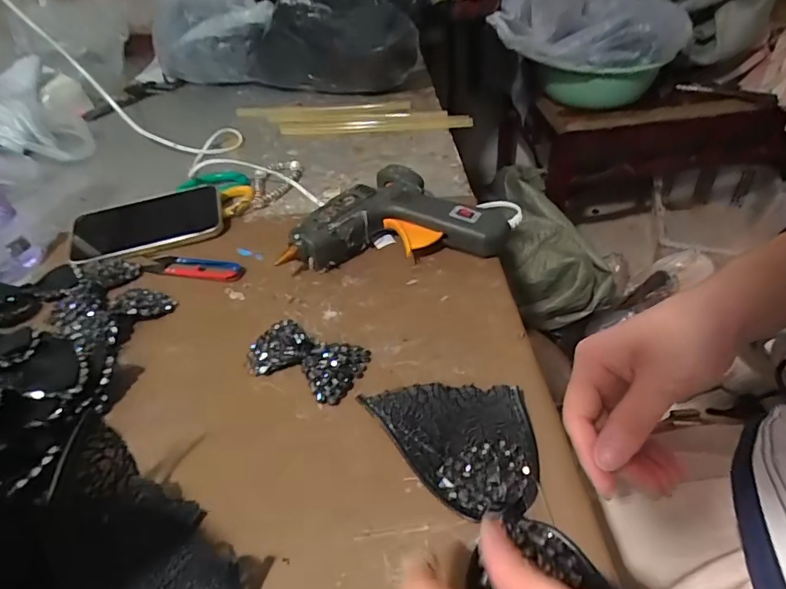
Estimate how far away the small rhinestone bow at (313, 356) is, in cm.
38.3
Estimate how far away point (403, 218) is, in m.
0.464
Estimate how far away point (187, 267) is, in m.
0.479
